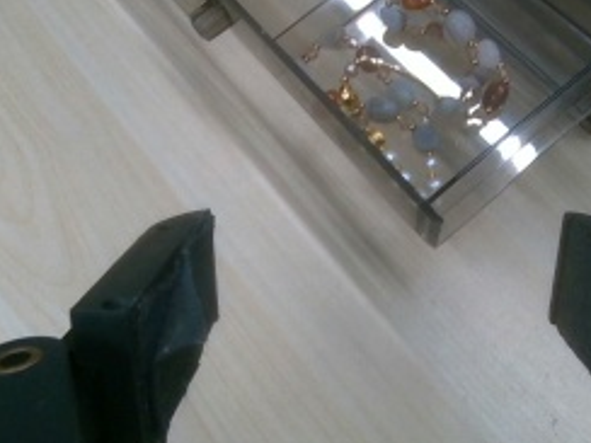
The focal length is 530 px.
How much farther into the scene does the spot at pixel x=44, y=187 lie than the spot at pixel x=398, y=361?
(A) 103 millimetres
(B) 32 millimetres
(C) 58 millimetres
(B) 32 millimetres
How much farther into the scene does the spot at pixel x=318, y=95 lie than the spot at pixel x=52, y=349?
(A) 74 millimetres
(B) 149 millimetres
(A) 74 millimetres
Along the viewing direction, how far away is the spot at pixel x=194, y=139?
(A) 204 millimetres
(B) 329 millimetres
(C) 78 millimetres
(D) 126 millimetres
(A) 204 millimetres
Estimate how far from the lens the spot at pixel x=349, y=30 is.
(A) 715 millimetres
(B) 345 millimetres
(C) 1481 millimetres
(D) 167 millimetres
(D) 167 millimetres
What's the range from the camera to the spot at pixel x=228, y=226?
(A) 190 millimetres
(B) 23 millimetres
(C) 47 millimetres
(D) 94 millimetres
(A) 190 millimetres
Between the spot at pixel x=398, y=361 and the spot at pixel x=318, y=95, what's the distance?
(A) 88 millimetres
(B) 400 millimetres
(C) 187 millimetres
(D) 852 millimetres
(A) 88 millimetres
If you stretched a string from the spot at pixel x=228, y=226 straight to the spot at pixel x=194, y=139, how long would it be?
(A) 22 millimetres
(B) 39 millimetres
(B) 39 millimetres
